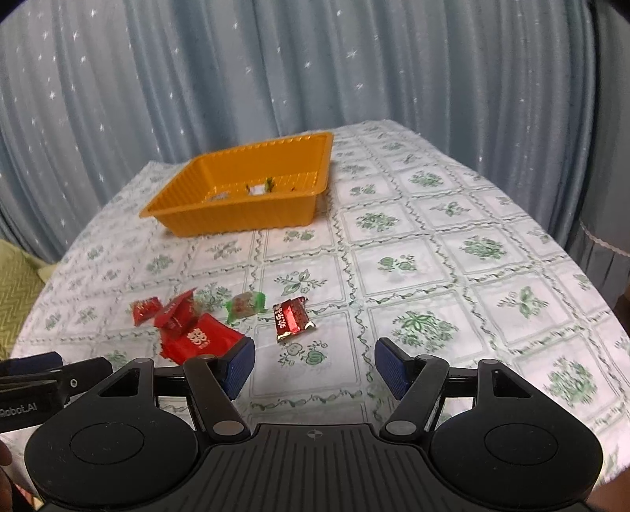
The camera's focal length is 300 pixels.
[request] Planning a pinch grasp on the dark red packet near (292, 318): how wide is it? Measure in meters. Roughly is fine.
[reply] 0.03 meters
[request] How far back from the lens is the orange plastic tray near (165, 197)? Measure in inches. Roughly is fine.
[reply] 16 inches
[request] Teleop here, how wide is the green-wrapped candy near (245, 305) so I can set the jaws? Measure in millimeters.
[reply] 41 millimeters
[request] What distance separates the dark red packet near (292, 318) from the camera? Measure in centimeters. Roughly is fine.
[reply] 25 centimeters
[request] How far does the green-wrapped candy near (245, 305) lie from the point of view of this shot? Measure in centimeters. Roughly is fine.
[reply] 28 centimeters
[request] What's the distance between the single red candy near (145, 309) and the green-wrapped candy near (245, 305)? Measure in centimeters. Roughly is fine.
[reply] 12 centimeters
